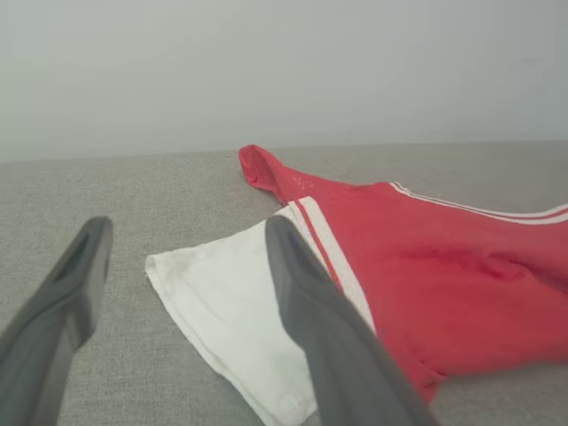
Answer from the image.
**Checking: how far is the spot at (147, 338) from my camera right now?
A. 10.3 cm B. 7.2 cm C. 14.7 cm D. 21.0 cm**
D.

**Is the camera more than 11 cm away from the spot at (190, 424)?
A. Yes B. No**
A.

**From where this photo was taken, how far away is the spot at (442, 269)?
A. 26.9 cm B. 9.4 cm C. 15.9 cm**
A.

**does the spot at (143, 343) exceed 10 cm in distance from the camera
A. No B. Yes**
B.

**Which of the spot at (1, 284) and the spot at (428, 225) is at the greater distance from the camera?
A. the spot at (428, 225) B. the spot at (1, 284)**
A.

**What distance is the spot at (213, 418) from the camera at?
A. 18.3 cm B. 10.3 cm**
A.

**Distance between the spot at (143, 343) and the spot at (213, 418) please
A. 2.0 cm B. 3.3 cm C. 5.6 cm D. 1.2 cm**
C.

